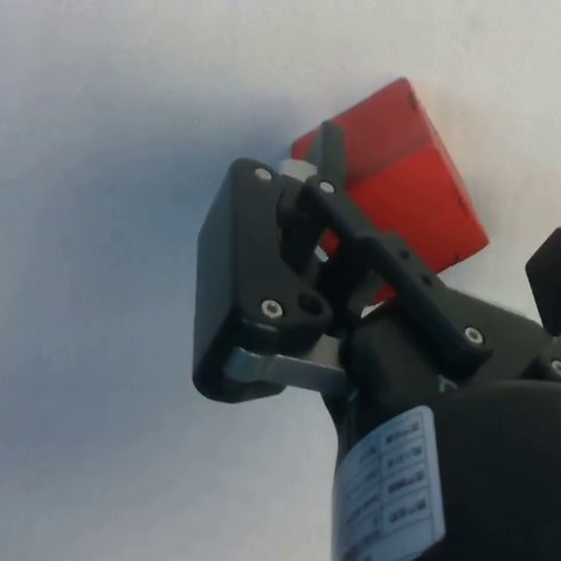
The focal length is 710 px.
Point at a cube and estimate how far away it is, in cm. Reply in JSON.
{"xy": [413, 188], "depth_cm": 22.5}
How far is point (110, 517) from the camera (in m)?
0.407
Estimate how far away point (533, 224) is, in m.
0.305
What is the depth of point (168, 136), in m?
0.261
